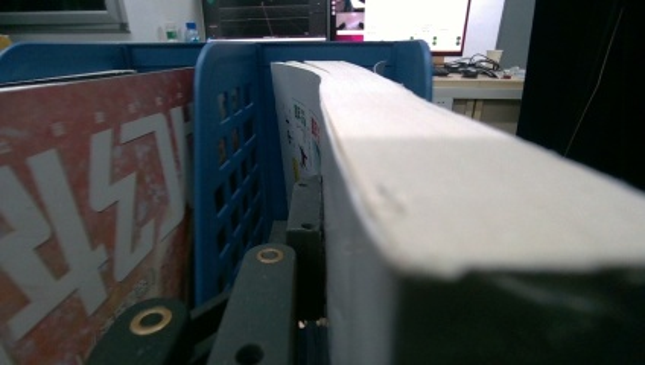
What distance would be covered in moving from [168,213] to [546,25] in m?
1.11

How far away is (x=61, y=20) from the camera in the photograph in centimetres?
121.5

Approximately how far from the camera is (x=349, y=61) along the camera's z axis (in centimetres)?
19.3

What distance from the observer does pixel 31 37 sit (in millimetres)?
1250

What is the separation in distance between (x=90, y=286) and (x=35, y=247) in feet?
0.06

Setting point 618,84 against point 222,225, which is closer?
point 222,225

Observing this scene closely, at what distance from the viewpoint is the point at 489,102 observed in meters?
1.23

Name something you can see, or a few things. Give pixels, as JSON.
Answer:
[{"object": "thick book", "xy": [457, 206]}]

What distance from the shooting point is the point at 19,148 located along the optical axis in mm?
62

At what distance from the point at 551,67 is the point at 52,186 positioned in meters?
1.15

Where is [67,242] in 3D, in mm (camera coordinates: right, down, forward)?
(-56, 13, 73)

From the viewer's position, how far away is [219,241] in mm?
141

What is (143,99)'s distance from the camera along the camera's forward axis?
10.0 cm

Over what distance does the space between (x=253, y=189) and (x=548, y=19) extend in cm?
104.7

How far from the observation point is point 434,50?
1.48 metres

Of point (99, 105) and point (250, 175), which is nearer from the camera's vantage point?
point (99, 105)

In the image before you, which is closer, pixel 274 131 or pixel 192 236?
pixel 192 236

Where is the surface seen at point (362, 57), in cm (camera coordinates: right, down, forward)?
(2.4, -7.3, 19.2)
